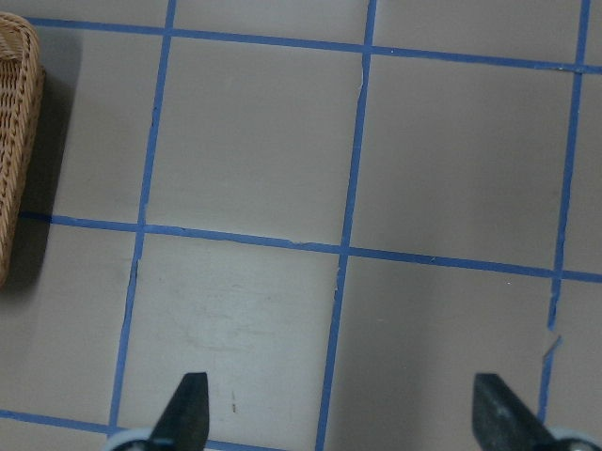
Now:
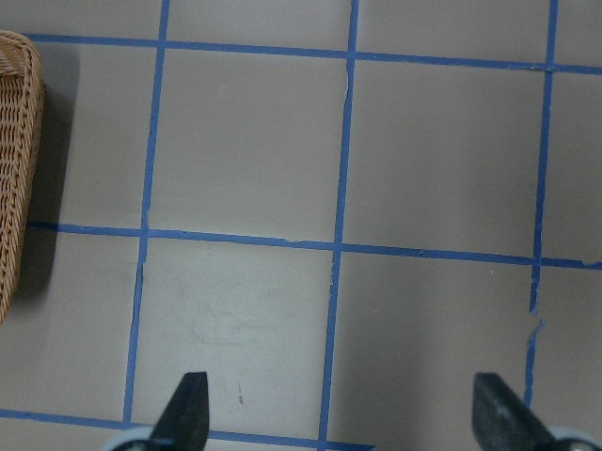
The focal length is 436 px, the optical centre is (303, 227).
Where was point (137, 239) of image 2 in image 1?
[134, 234]
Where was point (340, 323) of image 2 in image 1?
[343, 332]
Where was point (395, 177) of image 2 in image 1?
[408, 178]
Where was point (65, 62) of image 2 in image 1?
[67, 47]
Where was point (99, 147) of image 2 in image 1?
[98, 137]
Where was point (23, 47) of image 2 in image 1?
[22, 30]
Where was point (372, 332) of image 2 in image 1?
[377, 343]
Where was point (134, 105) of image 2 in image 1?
[137, 94]
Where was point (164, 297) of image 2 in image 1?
[158, 296]
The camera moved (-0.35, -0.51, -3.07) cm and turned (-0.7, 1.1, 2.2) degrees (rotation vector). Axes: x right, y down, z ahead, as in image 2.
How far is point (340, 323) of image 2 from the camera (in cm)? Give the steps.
Same point in image 1: (343, 332)
Lens distortion: small
Corrected for the turn = (343, 332) rotated by (0.7, -1.1, -2.2) degrees = (338, 325)
Parallax in x = 338 - 340 = -2 px, too small to triangulate
Depth by eye ~ 52.8 cm
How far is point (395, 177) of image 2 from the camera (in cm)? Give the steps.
Same point in image 1: (408, 178)
Lens distortion: small
Corrected for the turn = (408, 178) rotated by (0.7, -1.1, -2.2) degrees = (397, 169)
Parallax in y = 169 - 177 = -8 px, too small to triangulate
Depth by eye ~ 53.3 cm
